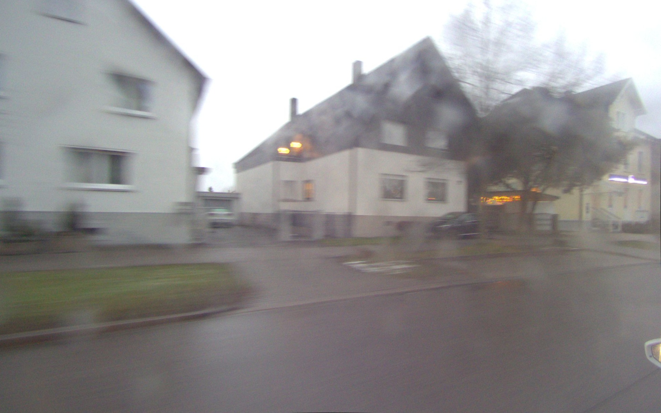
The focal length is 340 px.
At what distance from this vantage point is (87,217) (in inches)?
458

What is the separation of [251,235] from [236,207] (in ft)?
53.9

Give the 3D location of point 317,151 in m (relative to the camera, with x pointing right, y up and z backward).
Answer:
(-0.96, 3.35, -20.75)

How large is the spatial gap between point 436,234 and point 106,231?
47.7ft

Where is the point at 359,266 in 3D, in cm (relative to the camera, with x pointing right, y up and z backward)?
(70, -142, -879)

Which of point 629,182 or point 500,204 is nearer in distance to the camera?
point 500,204

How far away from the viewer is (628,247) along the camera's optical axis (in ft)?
49.7

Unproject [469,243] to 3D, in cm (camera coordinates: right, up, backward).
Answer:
(516, -126, -1277)

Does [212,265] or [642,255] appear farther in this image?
[642,255]

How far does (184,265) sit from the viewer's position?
24.9 ft

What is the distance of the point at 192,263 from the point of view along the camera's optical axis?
26.1 feet

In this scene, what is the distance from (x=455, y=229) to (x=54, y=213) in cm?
1705

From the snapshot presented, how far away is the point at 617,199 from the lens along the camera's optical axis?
30.8 metres

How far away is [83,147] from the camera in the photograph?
11.7 meters

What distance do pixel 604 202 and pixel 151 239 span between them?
34.9 m

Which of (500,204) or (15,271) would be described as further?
(500,204)

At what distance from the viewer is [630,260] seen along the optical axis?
12.2 m

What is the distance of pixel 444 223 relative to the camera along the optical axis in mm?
17521

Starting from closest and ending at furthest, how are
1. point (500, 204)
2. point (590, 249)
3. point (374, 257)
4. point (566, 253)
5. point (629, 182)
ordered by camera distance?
point (374, 257) < point (566, 253) < point (590, 249) < point (500, 204) < point (629, 182)

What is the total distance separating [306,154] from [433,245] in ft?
38.6

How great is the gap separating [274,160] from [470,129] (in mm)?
13577

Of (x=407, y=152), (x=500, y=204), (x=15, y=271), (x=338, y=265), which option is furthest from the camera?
(x=500, y=204)

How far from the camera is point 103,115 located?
11896 mm
